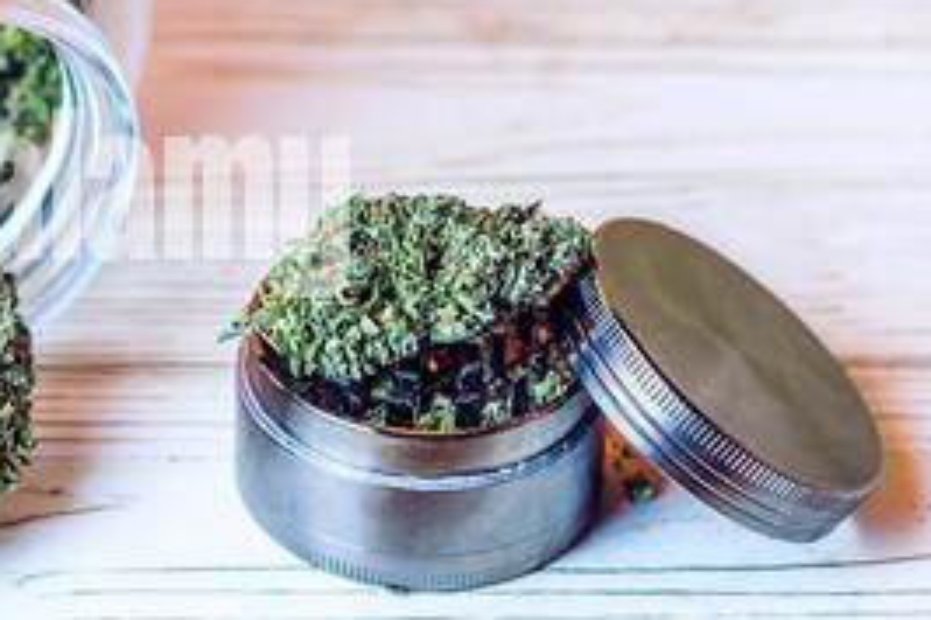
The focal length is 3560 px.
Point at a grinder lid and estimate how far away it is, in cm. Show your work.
Location: (722, 383)
Endpoints: (596, 257), (852, 513)
Span in pixels = √((852 - 596)² + (513 - 257)²) = 362 px
Physical span ≈ 4.9 cm
Distance = focal length · physical span / span in pixels = 3560 · 4.9 / 362 = 48.2 cm
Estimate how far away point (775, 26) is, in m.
0.615
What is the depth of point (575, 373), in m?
0.481
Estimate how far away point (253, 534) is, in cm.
50.3
